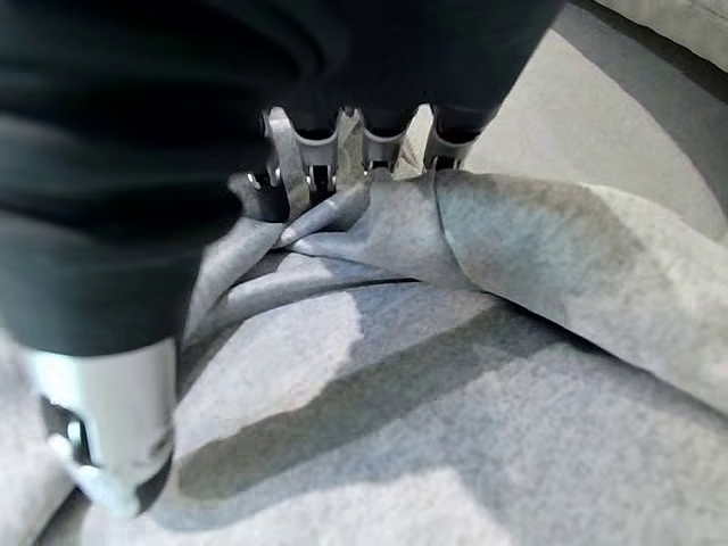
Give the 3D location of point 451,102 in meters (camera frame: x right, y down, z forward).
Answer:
(0.023, -0.041, 0.078)

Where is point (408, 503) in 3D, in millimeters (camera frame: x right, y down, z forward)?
(15, 53, 89)

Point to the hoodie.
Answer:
(454, 374)

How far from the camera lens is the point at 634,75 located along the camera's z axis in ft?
0.950

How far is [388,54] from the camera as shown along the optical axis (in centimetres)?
6.0

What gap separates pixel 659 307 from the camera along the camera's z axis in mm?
86

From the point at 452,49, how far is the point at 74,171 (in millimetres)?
61

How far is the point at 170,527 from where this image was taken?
0.316ft

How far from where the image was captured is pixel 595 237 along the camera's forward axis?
0.090 meters

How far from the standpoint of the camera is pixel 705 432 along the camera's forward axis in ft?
0.270

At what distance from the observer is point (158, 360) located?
0.066 meters

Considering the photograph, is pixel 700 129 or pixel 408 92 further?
pixel 700 129

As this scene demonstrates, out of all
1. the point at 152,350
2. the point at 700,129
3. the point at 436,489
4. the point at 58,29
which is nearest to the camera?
the point at 58,29

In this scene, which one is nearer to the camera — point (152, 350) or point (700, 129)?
point (152, 350)

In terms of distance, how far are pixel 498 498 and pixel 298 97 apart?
0.097 m

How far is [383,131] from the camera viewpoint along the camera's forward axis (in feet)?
0.374

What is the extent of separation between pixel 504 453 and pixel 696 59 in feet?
1.283

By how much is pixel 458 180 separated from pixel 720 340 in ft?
0.229
